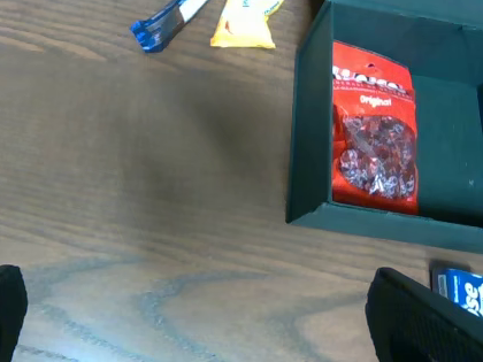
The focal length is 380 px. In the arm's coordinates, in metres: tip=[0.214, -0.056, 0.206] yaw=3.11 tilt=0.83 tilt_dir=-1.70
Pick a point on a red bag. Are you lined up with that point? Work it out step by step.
Red bag: pixel (373, 168)
Where the gripper would land if it went straight down: (163, 294)
Gap right in the picture ~ 0.166 m
Gap up in the picture ~ 0.098 m
Picture right, in the arm's axes = (cos(yaw), sin(yaw)) = (cos(3.11), sin(3.11)) = (-1.000, 0.032)
Picture up, in the arm's axes = (-sin(yaw), cos(yaw)) = (-0.032, -1.000)
Move = gap right * picture right + gap up * picture up = 0.166 * (-1.000, 0.032) + 0.098 * (-0.032, -1.000) = (-0.169, -0.093) m
Target = tip + move = (0.214, -0.056) + (-0.169, -0.093) = (0.045, -0.149) m
Length of the move = sqrt((-0.169)**2 + (-0.093)**2) = 0.193 m
Lined up (within 0.02 m)? 0.193 >= 0.02, so no
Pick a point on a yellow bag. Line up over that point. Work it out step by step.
Yellow bag: pixel (243, 32)
Where the gripper would land if it went straight down: (163, 294)
Gap right in the picture ~ 0.066 m
Gap up in the picture ~ 0.240 m
Picture right, in the arm's axes = (cos(yaw), sin(yaw)) = (cos(3.11), sin(3.11)) = (-1.000, 0.032)
Picture up, in the arm's axes = (-sin(yaw), cos(yaw)) = (-0.032, -1.000)
Move = gap right * picture right + gap up * picture up = 0.066 * (-1.000, 0.032) + 0.240 * (-0.032, -1.000) = (-0.074, -0.238) m
Target = tip + move = (0.214, -0.056) + (-0.074, -0.238) = (0.140, -0.294) m
Length of the move = sqrt((-0.074)**2 + (-0.238)**2) = 0.249 m
Lined up to begin with (within 0.02 m)? 0.249 >= 0.02, so no
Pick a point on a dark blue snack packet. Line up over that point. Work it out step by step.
Dark blue snack packet: pixel (153, 30)
Where the gripper would land if it went straight down: (163, 294)
Gap right in the picture ~ -0.020 m
Gap up in the picture ~ 0.233 m
Picture right, in the arm's axes = (cos(yaw), sin(yaw)) = (cos(3.11), sin(3.11)) = (-1.000, 0.032)
Picture up, in the arm's axes = (-sin(yaw), cos(yaw)) = (-0.032, -1.000)
Move = gap right * picture right + gap up * picture up = -0.020 * (-1.000, 0.032) + 0.233 * (-0.032, -1.000) = (0.013, -0.234) m
Target = tip + move = (0.214, -0.056) + (0.013, -0.234) = (0.227, -0.290) m
Length of the move = sqrt(0.013**2 + (-0.234)**2) = 0.234 m
Lined up to begin with (within 0.02 m)? 0.234 >= 0.02, so no
